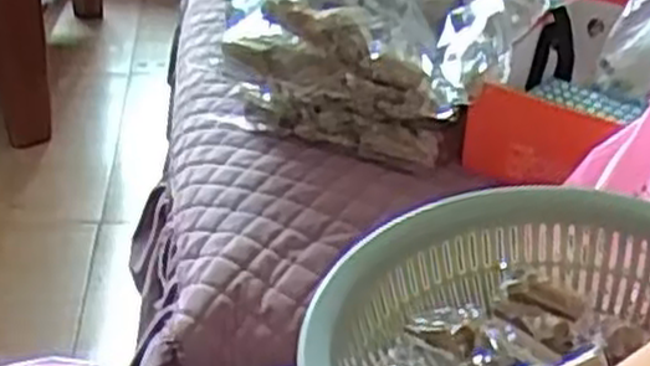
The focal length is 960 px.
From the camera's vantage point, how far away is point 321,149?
90.6 cm

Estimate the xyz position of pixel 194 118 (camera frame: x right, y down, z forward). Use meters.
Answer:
(-0.137, -0.068, 1.026)

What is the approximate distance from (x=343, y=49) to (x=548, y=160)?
208 millimetres

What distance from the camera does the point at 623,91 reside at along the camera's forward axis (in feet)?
2.978

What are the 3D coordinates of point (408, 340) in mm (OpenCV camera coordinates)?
(53, 101, 613)

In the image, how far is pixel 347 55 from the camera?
2.815ft

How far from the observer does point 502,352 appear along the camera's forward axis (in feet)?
1.866

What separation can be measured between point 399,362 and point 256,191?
1.011ft

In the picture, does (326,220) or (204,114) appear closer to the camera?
(326,220)

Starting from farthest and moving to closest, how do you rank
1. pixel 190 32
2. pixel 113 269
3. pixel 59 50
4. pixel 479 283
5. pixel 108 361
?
pixel 59 50 > pixel 113 269 > pixel 108 361 > pixel 190 32 > pixel 479 283

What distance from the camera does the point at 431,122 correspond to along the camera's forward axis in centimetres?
83.6

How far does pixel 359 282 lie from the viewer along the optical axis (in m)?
0.597

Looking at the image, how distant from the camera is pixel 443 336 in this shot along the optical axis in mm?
602

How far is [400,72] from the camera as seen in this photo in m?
0.821

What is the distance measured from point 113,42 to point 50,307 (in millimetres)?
818

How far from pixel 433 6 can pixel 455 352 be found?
0.422m

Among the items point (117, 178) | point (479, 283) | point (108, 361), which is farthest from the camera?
point (117, 178)

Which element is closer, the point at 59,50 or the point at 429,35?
the point at 429,35

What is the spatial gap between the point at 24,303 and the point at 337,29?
2.724ft

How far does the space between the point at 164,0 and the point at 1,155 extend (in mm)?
785

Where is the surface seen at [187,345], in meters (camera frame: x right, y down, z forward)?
(-0.106, 0.125, 0.748)

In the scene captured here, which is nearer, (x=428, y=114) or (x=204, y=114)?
(x=428, y=114)

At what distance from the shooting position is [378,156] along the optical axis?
88.6 cm
